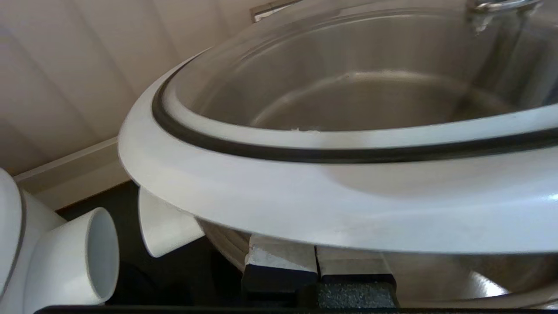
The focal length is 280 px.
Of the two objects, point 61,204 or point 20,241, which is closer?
point 20,241

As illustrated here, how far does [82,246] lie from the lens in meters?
0.21

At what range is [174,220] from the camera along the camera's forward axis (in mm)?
203

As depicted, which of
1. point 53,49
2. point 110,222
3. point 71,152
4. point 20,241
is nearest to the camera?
point 20,241

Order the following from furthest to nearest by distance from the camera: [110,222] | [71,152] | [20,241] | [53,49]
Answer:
[71,152], [53,49], [110,222], [20,241]

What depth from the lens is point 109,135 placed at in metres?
0.41

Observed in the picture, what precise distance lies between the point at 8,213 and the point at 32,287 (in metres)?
0.06

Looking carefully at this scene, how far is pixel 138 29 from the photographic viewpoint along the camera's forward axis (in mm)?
350

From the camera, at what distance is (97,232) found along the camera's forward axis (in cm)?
22.4

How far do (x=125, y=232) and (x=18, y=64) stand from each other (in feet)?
0.77

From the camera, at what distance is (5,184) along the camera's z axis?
0.773ft

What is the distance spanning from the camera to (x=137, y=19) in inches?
13.48

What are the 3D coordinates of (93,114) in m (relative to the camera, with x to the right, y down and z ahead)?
(-0.261, -0.065, 0.390)

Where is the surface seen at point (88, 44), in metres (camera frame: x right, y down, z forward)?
(-0.234, -0.143, 0.340)

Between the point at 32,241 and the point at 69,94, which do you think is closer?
the point at 32,241

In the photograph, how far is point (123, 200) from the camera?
361mm

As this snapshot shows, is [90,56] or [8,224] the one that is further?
[90,56]

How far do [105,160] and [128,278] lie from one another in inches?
8.14

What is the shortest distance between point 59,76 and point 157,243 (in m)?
0.29

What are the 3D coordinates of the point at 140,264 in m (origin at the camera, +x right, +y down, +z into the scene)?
(-0.144, 0.106, 0.289)

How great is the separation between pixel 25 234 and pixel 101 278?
0.217 feet

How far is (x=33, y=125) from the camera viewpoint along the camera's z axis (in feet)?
1.22

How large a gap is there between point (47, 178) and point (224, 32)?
0.33 meters
